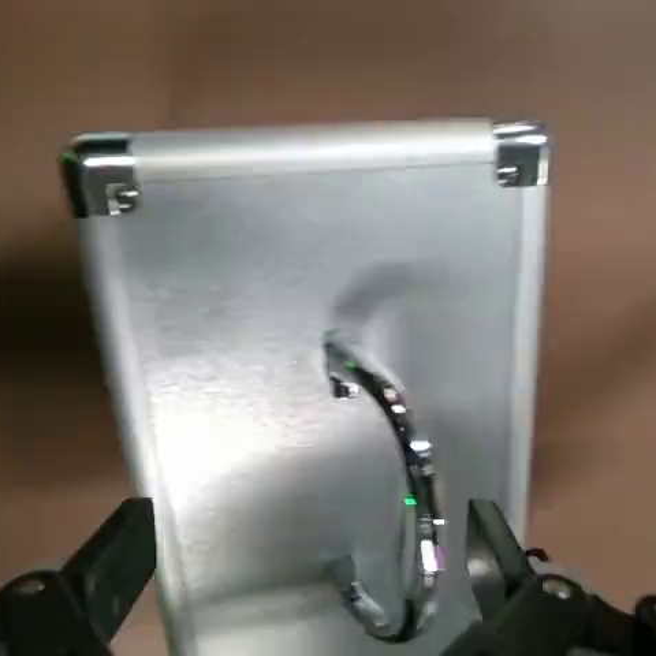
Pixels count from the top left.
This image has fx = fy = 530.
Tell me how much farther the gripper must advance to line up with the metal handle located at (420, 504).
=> 0.9 centimetres
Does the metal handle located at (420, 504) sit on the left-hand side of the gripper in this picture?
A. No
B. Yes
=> A.
